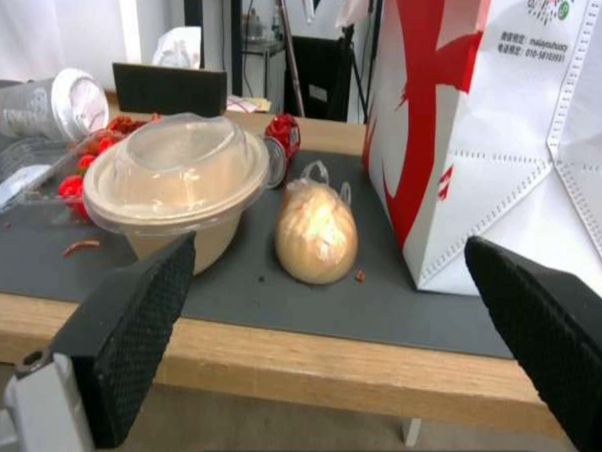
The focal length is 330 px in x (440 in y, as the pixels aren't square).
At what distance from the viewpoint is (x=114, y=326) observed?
78 mm

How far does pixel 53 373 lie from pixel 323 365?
0.571ft

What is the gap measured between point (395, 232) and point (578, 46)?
0.183m

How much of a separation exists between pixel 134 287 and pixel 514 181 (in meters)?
0.274

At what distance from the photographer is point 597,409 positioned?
7.1 cm

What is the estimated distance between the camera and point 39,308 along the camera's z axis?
0.827ft

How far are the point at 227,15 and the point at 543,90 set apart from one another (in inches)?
45.92

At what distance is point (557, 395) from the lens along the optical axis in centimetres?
8.1

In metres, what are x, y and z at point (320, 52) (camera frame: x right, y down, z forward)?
(0.158, -1.060, 2.669)

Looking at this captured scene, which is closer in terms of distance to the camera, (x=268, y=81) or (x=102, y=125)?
(x=102, y=125)

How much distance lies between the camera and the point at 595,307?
0.264 feet

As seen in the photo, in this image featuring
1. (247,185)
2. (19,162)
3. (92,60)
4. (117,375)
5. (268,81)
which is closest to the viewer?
(117,375)

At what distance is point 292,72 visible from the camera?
2625 mm

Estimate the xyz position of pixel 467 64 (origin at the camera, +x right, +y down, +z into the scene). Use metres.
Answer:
(0.116, -0.084, 0.226)

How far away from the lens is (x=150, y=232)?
23.7 centimetres

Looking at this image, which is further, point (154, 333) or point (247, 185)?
point (247, 185)

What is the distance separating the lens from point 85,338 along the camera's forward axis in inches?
2.94

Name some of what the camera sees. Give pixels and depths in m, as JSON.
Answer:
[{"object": "bowl", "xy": [180, 180], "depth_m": 0.250}]
